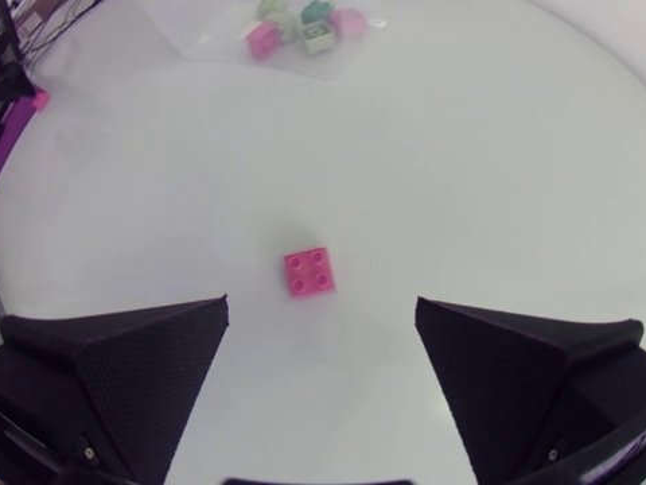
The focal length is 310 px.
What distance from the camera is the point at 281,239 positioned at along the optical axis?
243 millimetres

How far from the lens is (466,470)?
17.6 centimetres

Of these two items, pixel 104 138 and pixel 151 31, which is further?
pixel 151 31

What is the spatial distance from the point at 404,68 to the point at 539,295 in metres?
0.26

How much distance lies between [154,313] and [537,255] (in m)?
0.27

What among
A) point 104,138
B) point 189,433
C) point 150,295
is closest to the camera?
point 189,433

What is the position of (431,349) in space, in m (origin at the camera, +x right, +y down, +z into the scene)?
(0.037, 0.037, 0.095)

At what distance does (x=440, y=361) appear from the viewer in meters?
0.09

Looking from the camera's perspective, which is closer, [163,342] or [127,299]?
[163,342]

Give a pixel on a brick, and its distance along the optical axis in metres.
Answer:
(310,271), 0.216 metres

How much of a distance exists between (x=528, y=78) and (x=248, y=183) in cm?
33.9

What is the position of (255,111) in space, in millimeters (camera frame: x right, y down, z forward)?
(-68, -130, 281)

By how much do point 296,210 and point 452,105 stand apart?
0.606 ft

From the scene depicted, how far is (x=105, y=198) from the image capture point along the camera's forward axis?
0.28 metres

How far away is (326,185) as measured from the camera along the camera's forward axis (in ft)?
0.82

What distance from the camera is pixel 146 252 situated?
0.25 metres

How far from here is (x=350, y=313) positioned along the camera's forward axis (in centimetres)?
22.2

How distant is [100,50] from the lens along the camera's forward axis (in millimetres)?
379
